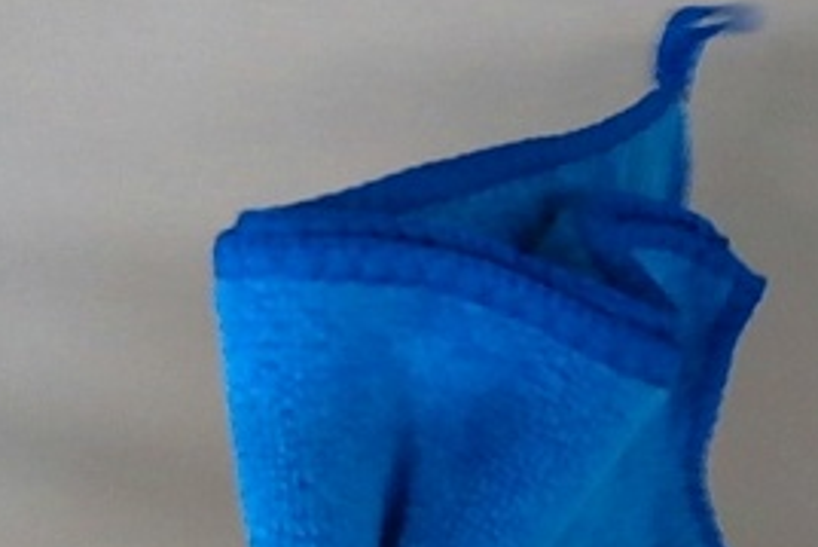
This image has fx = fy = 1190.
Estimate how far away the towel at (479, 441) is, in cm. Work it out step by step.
Real size ≈ 6.4 cm
Edge pixels: (236, 450), (709, 433)
Size in the image = sqrt((709 - 236)^2 + (450 - 433)^2) = 473 px
Distance = focal length * real size / size in the image = 1190 * 6.4 / 473 = 16.1 cm
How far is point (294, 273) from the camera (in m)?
0.153
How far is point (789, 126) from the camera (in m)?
0.354
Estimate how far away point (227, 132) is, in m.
0.474
